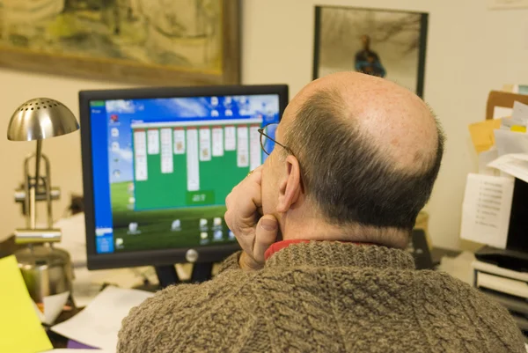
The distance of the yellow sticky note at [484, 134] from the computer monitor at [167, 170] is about 2.0 ft.
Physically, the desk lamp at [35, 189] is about 1.2 ft in length.
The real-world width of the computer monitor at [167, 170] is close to 1.3 ft.
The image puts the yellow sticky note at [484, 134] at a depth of 5.9 ft.
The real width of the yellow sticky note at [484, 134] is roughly 0.2 ft.
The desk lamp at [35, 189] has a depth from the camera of 5.9 ft.
